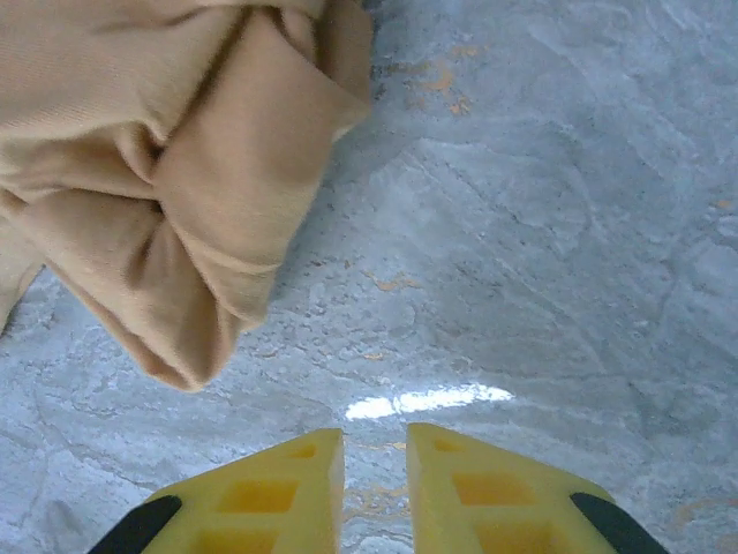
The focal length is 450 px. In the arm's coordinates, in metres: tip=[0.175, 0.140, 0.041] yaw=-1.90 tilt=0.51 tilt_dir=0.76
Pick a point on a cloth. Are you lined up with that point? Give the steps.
Cloth: at (170, 127)
Going straight down, the gripper lands at: (424, 390)
Offset right in the image ~ -0.039 m
Offset up in the image ~ 0.065 m
Image right, in the arm's axes = (cos(yaw), sin(yaw)) = (cos(-1.90), sin(-1.90)) = (-0.323, -0.946)
Image up, in the arm's axes = (-sin(yaw), cos(yaw)) = (0.946, -0.323)
Move = offset right * image right + offset up * image up = -0.039 * (-0.323, -0.946) + 0.065 * (0.946, -0.323) = (0.074, 0.016) m
New position = tip + move = (0.175, 0.140) + (0.074, 0.016) = (0.249, 0.156) m
Length of the move = sqrt(0.074**2 + 0.016**2) = 0.076 m
Lined up (within 0.02 m)? 0.076 >= 0.02, so no
